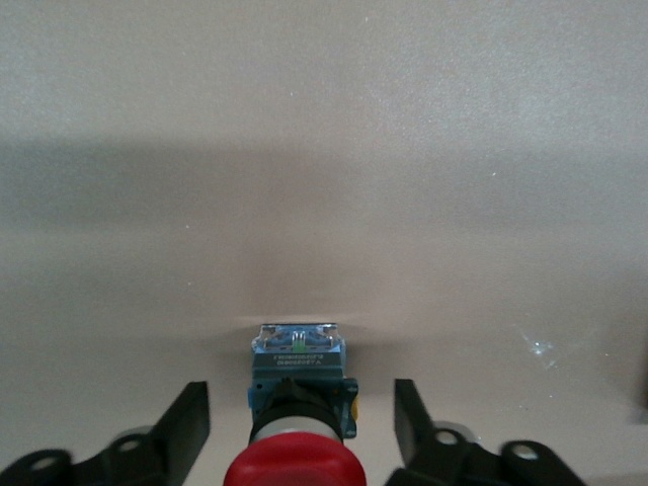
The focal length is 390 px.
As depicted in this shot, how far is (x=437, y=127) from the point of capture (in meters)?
0.153

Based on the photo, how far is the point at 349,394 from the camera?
13.9 centimetres

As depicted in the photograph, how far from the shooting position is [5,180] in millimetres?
143

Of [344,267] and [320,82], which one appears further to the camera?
[344,267]

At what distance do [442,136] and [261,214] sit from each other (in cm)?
7.8

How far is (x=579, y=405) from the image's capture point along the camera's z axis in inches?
7.72

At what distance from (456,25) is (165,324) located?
6.43 inches

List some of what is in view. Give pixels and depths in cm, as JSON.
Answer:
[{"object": "red button", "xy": [297, 468], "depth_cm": 9.6}]

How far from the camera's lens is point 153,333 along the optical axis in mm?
165

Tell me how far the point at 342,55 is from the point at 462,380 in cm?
15.2

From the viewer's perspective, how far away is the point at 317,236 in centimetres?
16.0

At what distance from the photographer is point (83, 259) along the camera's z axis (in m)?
0.154

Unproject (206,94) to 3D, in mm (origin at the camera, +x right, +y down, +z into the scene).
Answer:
(-44, -55, 142)

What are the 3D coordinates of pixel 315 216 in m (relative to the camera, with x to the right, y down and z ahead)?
(-0.005, -0.013, 0.158)

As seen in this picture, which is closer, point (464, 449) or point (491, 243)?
point (464, 449)

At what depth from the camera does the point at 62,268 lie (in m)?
0.154

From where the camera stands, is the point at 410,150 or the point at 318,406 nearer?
the point at 318,406

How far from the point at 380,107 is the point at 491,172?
0.053 m
